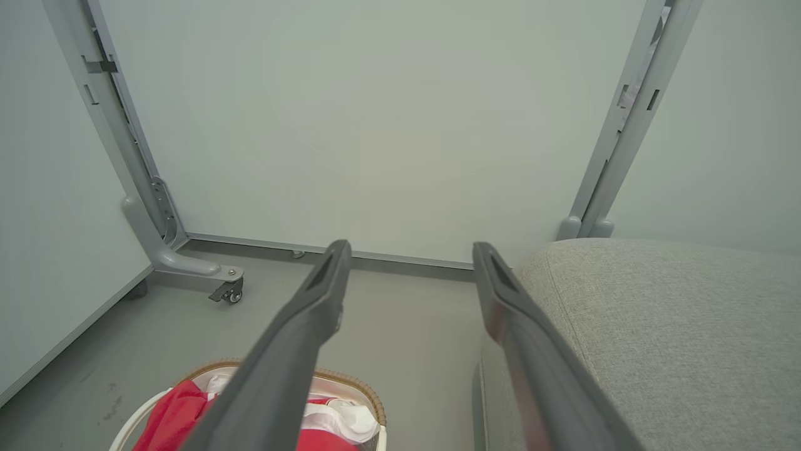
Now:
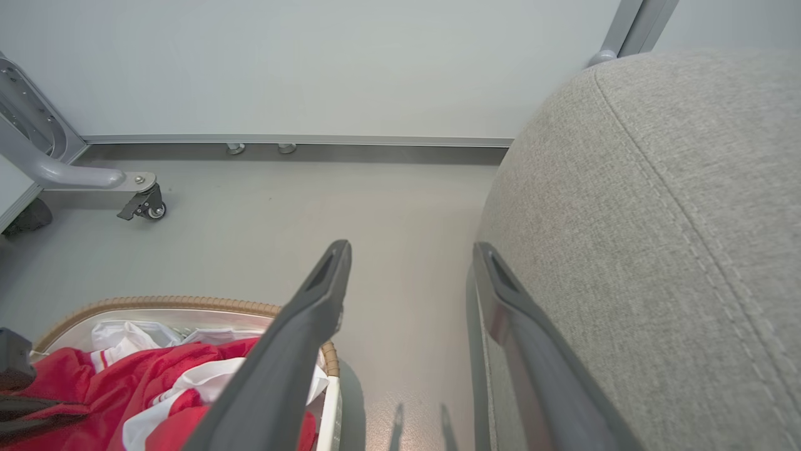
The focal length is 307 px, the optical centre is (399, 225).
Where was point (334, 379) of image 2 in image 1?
[383, 428]
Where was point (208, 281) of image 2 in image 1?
hidden
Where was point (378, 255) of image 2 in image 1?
[403, 351]
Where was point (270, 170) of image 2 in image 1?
hidden
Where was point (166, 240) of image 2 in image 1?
[238, 321]
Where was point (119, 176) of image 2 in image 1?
[216, 268]
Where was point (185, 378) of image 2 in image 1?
hidden
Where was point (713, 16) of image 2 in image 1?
[644, 200]
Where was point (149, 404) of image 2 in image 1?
hidden
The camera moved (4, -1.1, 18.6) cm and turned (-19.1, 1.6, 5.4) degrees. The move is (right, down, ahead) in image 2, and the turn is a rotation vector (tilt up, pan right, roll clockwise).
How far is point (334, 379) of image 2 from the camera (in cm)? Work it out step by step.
Same point in image 1: (383, 428)
Lens distortion: small
Without the rotation = (383, 428) rotated by (19.1, -1.6, -5.4) degrees = (389, 305)
Shift in y = 305 - 379 = -74 px
Pixels from centre = 305 - 225 = 80 px
Depth = (focal length · move down - pixels from centre · move ahead) / shift = (307 · (-1.1) - 80 · 18.6) / (-74) = (-337.7 - 1488) / (-74) = -1825.7 / (-74) = 24.7 cm
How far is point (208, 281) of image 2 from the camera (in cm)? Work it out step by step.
Same point in image 1: hidden, so can't triangulate
Estimated depth ≈ 48.2 cm
